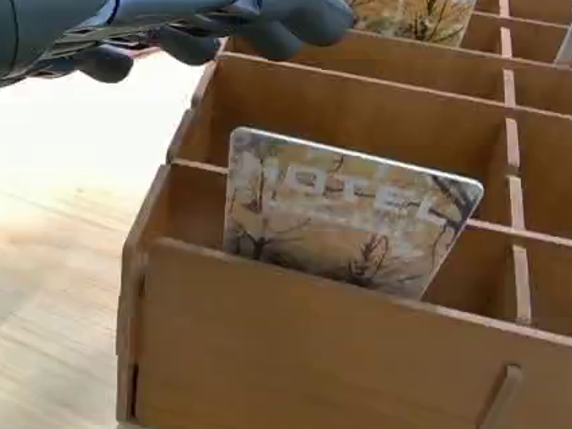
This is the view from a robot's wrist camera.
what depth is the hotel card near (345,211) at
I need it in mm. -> Roughly 128 millimetres from the viewpoint.
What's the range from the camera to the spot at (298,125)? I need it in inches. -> I'd say 7.6 inches.
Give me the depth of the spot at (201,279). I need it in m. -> Estimated at 0.142 metres.
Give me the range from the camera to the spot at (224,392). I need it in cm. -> Roughly 15.8 centimetres.
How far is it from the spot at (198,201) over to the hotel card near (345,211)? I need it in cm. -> Just about 4.9 centimetres.
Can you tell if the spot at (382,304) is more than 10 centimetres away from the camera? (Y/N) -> Y.
